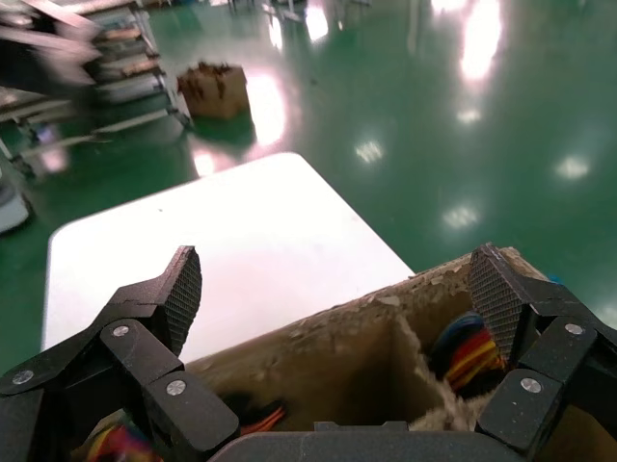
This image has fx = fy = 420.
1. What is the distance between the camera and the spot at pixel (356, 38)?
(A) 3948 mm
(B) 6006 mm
A
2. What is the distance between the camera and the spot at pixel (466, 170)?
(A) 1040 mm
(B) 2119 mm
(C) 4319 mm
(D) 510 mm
B
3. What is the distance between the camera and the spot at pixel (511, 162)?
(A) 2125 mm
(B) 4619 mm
A
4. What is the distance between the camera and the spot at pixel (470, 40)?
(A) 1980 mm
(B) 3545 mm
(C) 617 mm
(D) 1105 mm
B
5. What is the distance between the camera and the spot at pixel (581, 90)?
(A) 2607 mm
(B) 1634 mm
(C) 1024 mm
A
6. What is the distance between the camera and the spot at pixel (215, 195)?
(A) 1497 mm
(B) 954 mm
B
